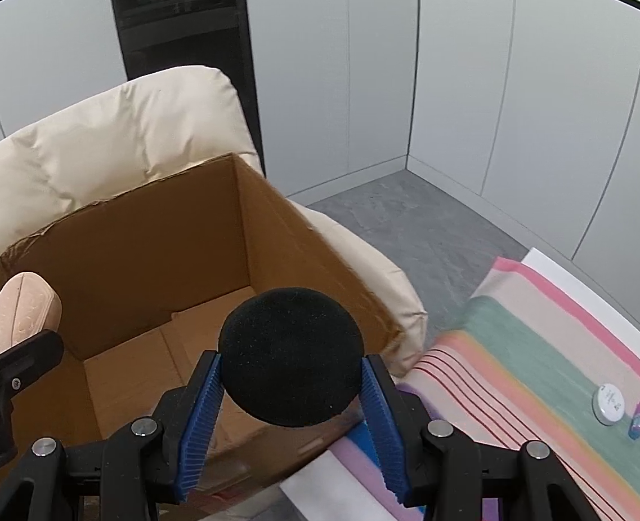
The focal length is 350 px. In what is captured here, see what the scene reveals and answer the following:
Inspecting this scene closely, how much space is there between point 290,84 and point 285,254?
89.5 cm

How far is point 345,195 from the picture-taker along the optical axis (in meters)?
1.460

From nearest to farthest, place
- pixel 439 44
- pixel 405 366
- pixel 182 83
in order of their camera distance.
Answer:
pixel 405 366
pixel 182 83
pixel 439 44

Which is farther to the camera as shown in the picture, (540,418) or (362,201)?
(362,201)

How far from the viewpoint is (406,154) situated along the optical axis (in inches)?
62.72

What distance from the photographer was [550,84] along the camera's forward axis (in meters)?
0.849

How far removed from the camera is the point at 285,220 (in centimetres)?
31.8

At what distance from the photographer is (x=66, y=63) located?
59.1 cm

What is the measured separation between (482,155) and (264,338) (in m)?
1.384

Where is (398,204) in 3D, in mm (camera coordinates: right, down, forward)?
(332, -232, 1416)

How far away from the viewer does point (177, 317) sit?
448 millimetres

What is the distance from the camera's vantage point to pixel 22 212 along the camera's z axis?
0.359 m

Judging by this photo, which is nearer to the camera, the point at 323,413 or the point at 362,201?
the point at 323,413

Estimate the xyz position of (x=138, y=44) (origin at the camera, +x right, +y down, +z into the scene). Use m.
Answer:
(-0.458, -0.574, 0.687)

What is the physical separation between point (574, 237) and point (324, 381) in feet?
4.256

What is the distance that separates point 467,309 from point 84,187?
1.954 feet

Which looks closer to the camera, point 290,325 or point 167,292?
point 290,325

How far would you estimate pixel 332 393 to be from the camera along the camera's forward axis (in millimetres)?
109

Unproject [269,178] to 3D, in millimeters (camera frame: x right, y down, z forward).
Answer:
(-180, -297, 1221)

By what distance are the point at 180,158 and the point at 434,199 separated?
119.0 cm

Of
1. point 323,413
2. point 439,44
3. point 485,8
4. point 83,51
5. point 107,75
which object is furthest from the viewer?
point 439,44

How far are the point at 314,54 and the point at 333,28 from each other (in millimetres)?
121

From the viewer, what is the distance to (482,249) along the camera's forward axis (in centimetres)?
121.9
